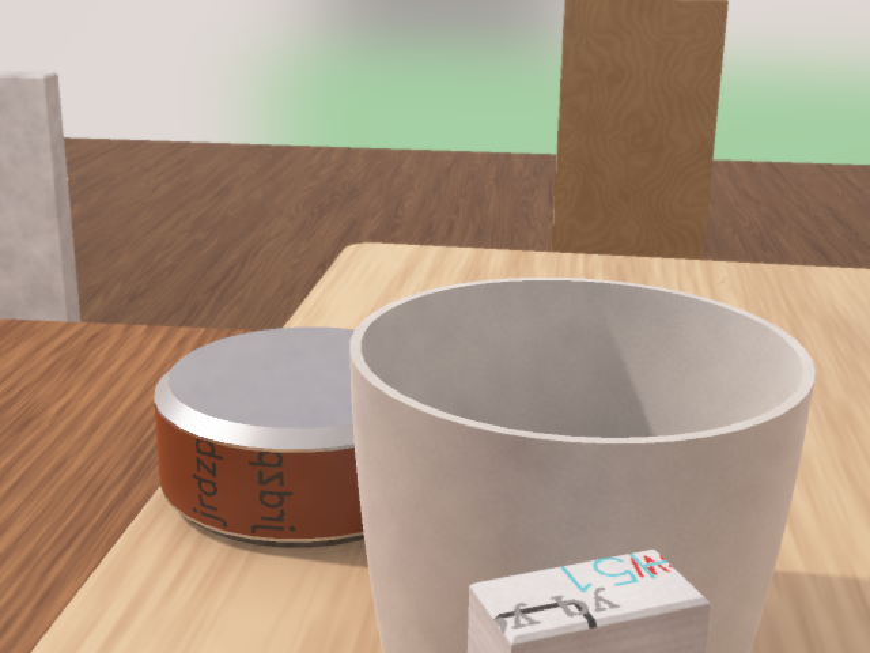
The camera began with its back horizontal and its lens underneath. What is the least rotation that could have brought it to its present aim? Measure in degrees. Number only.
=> 70
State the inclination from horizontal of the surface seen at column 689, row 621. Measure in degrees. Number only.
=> 90
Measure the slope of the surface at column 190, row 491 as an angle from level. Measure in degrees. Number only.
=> 90
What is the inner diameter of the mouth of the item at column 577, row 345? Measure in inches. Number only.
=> 3.6
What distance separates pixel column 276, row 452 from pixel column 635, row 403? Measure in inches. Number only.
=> 3.6
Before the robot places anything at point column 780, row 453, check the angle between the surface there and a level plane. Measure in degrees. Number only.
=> 89
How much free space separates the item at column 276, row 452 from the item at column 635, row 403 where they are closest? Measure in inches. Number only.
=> 0.7
